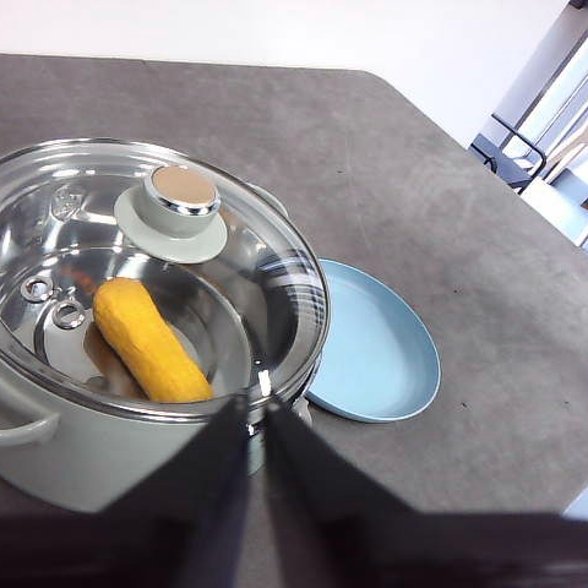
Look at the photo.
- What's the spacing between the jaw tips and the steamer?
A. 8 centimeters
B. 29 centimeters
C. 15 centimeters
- B
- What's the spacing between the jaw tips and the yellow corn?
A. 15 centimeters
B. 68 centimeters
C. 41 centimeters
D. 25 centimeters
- D
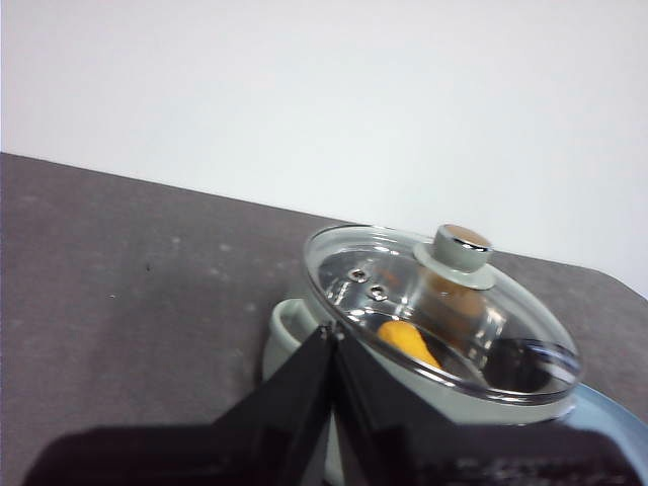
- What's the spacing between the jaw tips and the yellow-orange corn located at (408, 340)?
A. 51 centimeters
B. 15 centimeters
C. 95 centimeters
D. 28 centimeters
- D
